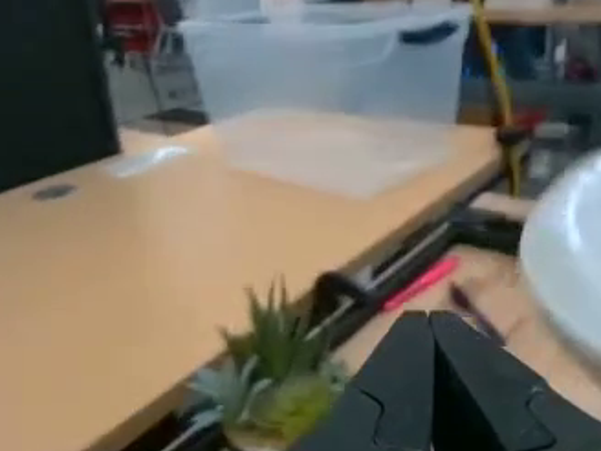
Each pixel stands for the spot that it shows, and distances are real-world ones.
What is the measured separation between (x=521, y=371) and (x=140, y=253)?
78.8 cm

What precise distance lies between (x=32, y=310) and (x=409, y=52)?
58.7cm

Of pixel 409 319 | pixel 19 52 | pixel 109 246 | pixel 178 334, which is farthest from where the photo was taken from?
pixel 19 52

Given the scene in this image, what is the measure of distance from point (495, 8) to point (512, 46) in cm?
33.0

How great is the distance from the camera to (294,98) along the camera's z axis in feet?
2.984

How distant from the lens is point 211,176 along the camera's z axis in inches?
43.31

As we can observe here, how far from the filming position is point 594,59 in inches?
90.17

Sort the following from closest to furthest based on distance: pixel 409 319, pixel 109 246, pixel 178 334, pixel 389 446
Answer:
pixel 389 446
pixel 409 319
pixel 178 334
pixel 109 246

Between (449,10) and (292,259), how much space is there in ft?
1.469

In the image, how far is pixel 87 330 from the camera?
2.178ft

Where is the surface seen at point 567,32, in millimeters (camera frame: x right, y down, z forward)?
(1079, -784, 2292)

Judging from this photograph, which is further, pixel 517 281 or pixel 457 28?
pixel 457 28

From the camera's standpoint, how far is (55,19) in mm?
1157

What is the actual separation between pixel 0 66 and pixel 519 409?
1.220m

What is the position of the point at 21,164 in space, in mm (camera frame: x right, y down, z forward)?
(-509, -112, 1171)

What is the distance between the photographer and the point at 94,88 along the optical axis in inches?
48.25

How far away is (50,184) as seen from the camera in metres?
1.167

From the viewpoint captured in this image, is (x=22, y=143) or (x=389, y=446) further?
(x=22, y=143)

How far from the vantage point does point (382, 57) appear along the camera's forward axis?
0.813 meters

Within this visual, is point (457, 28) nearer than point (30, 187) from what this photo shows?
Yes

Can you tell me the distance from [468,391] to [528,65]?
2.598m

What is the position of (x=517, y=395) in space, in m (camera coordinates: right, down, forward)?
(0.026, 0.021, 0.069)

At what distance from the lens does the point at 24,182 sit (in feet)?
3.869
